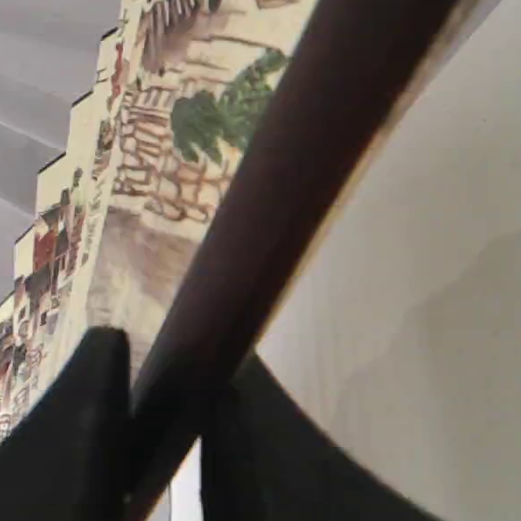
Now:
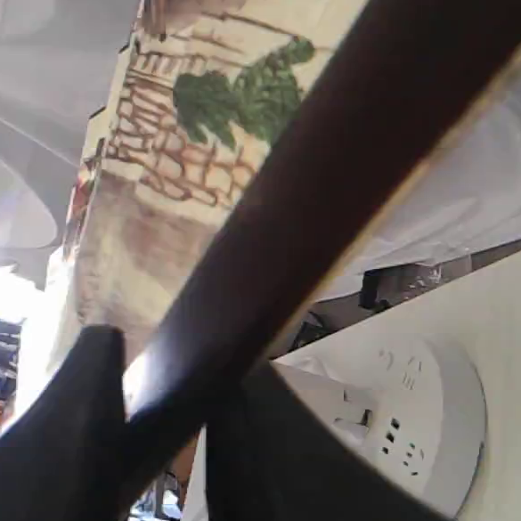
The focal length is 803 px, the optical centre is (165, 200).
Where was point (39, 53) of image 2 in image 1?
out of view
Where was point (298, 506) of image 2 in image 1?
on the gripper
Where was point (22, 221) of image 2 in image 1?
out of view
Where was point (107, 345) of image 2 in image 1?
on the gripper
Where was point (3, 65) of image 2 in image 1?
out of view
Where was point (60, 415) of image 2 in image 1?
on the gripper
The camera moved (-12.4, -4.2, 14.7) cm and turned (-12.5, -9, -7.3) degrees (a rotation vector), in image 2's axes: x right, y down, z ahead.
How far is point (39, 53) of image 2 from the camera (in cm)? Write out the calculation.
Same point in image 1: out of view, so can't triangulate
Estimated depth ≈ 193.6 cm
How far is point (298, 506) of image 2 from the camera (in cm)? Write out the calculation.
Same point in image 1: it moves with the camera, so can't triangulate
Estimated depth ≈ 7.0 cm
